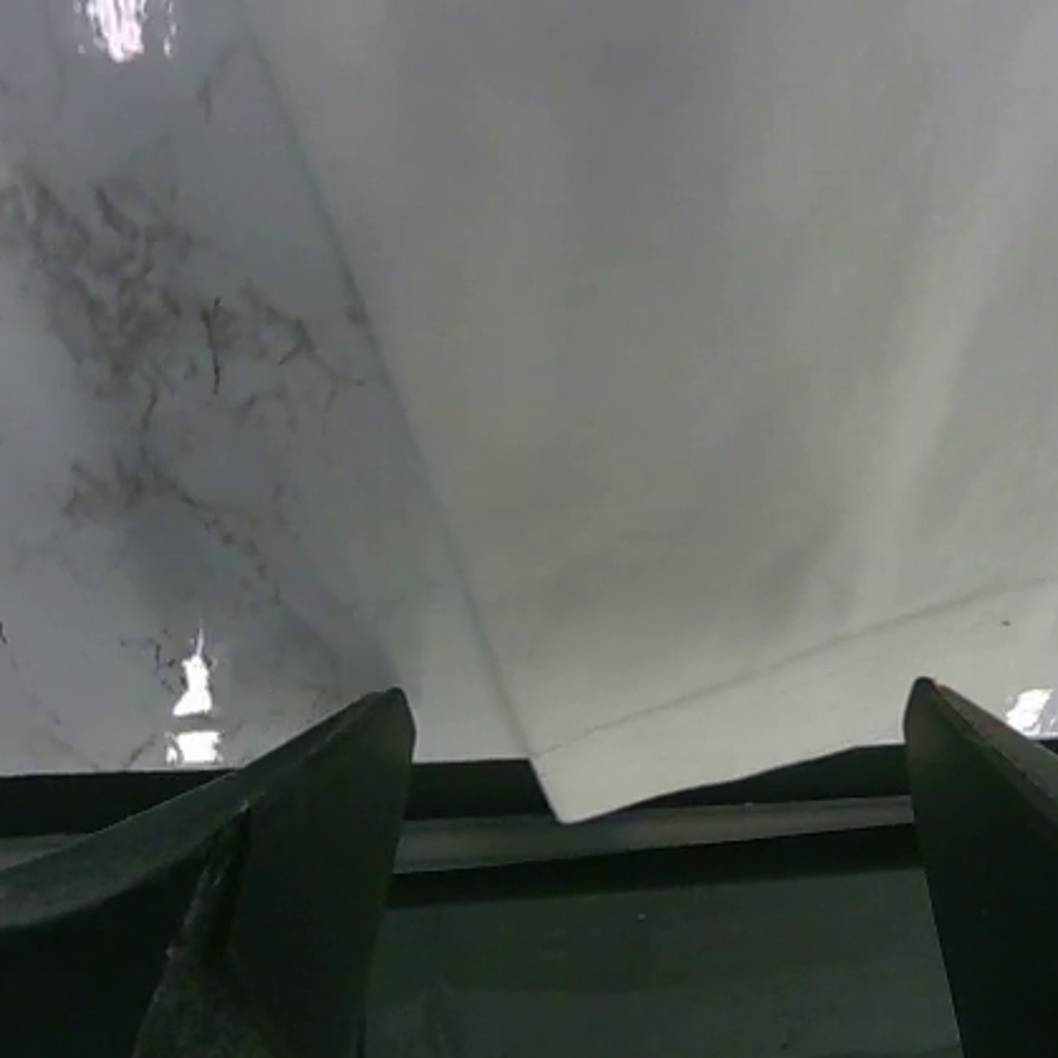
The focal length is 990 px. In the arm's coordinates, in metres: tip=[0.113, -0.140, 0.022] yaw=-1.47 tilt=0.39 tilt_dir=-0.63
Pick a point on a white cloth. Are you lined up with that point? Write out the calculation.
White cloth: at (854, 337)
Spot straight below the gripper: (628, 657)
Error right in the picture ≈ 0.032 m
Error up in the picture ≈ 0.052 m
Picture right, in the arm's axes = (cos(yaw), sin(yaw)) = (cos(-1.47), sin(-1.47)) = (0.101, -0.995)
Picture up, in the arm's axes = (-sin(yaw), cos(yaw)) = (0.995, 0.101)
Move = error right × picture right + error up × picture up = 0.032 × (0.101, -0.995) + 0.052 × (0.995, 0.101) = (0.055, -0.027) m
Target = tip + move = (0.113, -0.140) + (0.055, -0.027) = (0.168, -0.167) m
Length of the move = √(0.055² + (-0.027)²) = 0.061 m
Lined up (within 0.02 m)? 0.061 ≥ 0.02, so no
